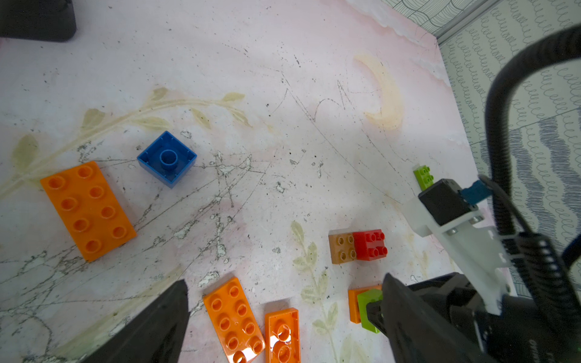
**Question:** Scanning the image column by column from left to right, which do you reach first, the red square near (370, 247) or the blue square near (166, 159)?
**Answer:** the blue square

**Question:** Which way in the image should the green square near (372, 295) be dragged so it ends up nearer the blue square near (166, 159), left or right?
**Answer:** left

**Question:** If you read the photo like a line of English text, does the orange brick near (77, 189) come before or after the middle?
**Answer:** before

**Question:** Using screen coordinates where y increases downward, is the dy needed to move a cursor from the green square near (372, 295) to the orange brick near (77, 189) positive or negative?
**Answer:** negative

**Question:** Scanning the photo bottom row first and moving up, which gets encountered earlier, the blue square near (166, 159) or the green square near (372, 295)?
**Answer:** the green square

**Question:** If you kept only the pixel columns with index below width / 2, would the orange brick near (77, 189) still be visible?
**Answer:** yes

